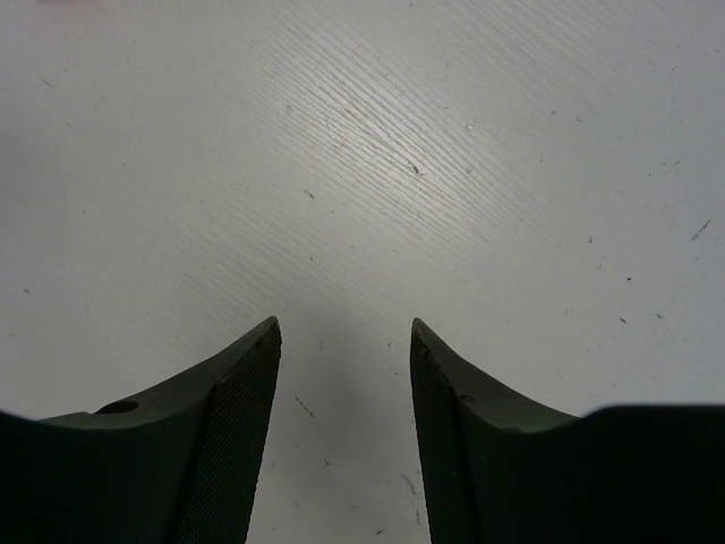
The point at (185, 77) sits 249 millimeters from the camera.
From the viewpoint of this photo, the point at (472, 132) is 251 millimeters away.
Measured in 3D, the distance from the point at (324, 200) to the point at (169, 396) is 185 millimeters.
